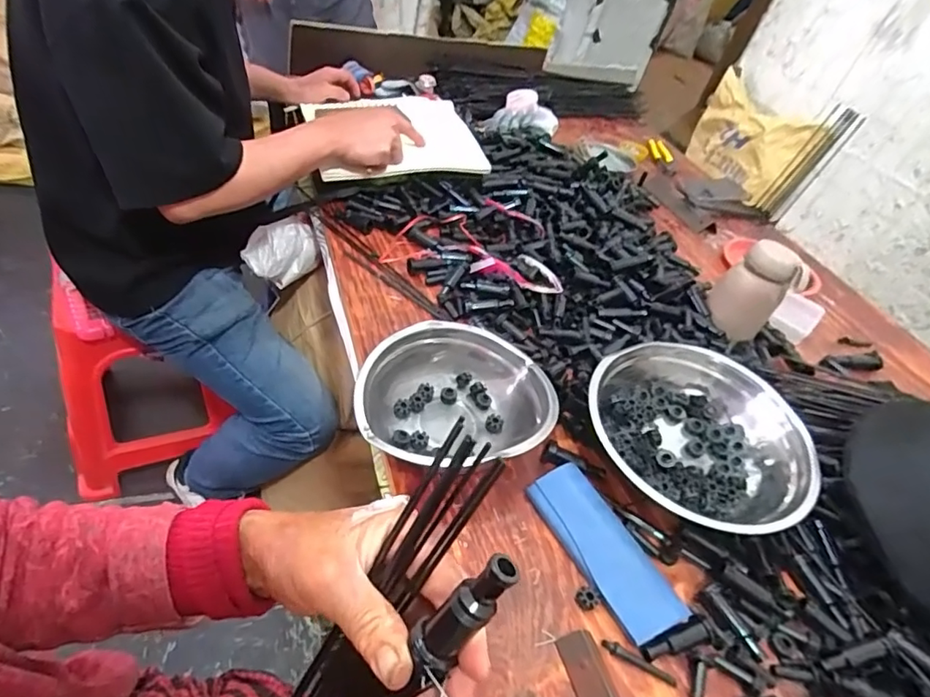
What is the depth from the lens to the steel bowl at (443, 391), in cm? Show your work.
Edge pixels: (353, 392), (556, 393)
True span across the line of sight ≈ 21.9 cm
Span in pixels = √((556 − 353)² + (393 − 392)²) = 203 px
Focal length ≈ 540 px
Depth = focal length × true span ÷ span in pixels = 540 × 21.9 ÷ 203 = 58.3 cm
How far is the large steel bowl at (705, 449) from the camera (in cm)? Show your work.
Edge pixels: (594, 371), (815, 504)
True span across the line of sight ≈ 27.3 cm
Span in pixels = √((815 − 594)² + (504 − 371)²) = 258 px
Depth = focal length × true span ÷ span in pixels = 540 × 27.3 ÷ 258 = 57.1 cm
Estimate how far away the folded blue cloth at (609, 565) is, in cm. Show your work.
Edge pixels: (548, 471), (664, 632)
True span across the line of sight ≈ 18.6 cm
Span in pixels = √((664 − 548)² + (632 − 471)²) = 198 px
Depth = focal length × true span ÷ span in pixels = 540 × 18.6 ÷ 198 = 50.7 cm
